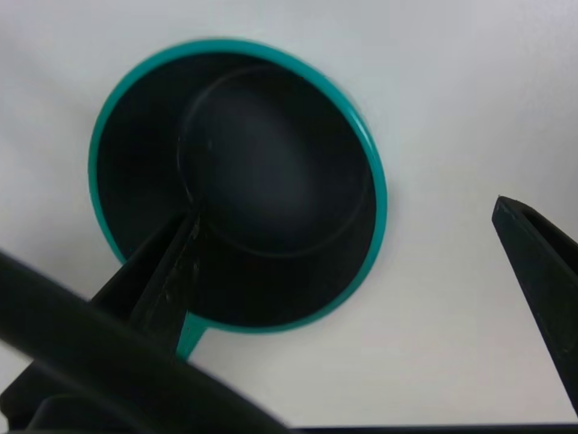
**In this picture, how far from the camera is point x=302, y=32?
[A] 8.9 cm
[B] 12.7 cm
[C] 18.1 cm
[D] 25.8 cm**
[C]

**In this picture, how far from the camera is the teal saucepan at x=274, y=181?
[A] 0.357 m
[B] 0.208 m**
[B]

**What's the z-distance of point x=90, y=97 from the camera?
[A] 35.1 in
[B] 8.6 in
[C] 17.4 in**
[B]

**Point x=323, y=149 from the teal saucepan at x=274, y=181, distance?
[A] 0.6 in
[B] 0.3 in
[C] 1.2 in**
[C]

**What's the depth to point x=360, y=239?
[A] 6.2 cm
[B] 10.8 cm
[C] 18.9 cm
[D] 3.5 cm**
[C]

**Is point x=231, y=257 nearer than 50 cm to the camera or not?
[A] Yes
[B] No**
[A]

